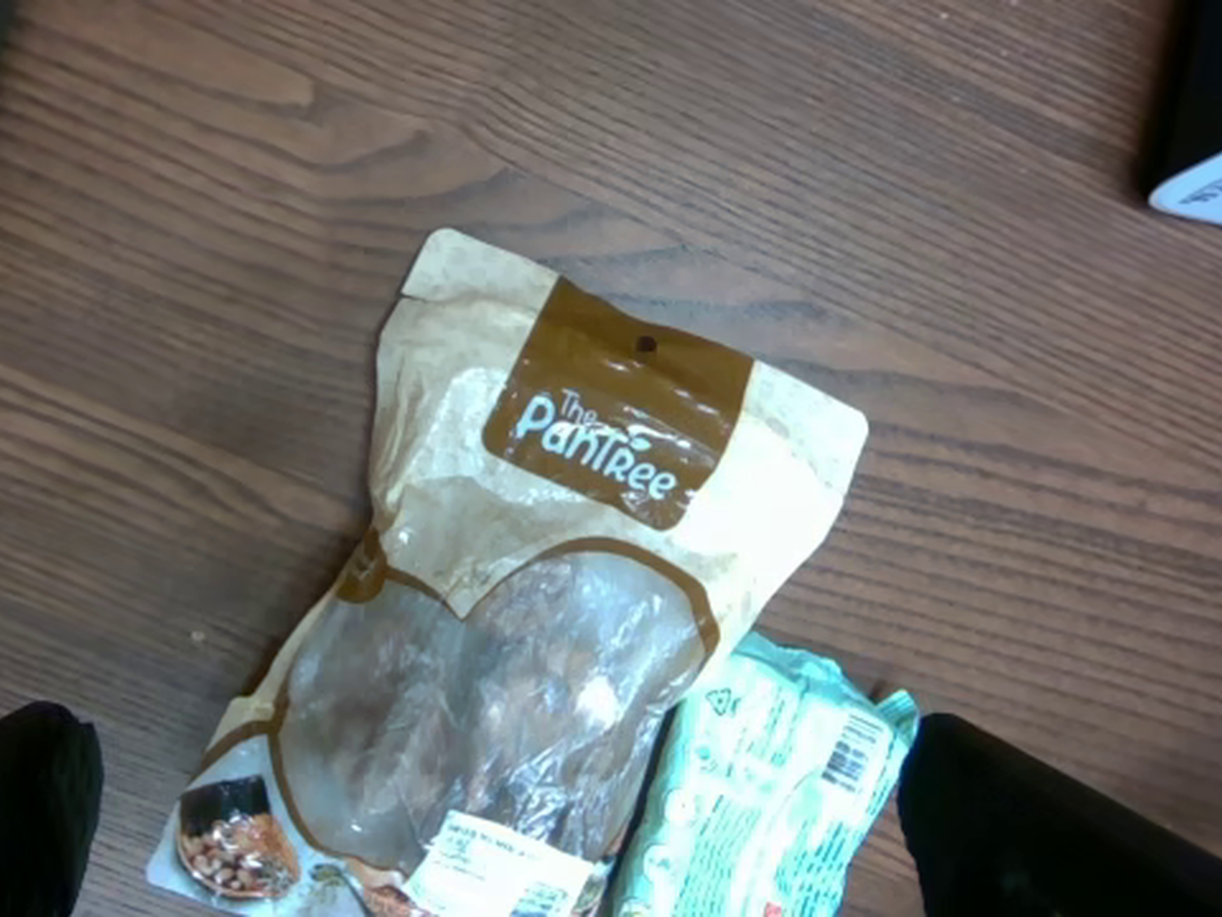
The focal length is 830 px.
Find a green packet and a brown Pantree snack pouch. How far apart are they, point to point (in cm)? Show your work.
Green packet: at (782, 755), depth ≈ 26.9 cm
Brown Pantree snack pouch: at (614, 469), depth ≈ 25.2 cm
Offset across the image ≈ 11.0 cm
Depth offset = 26.9 − 25.2 = 1.7 cm
Straight-line distance = √(offset across the image² + depth offset²) = √(11.0² + 1.7²) = 11.1 cm
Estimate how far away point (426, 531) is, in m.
0.24
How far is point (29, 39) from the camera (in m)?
0.26
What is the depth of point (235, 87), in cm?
26.4
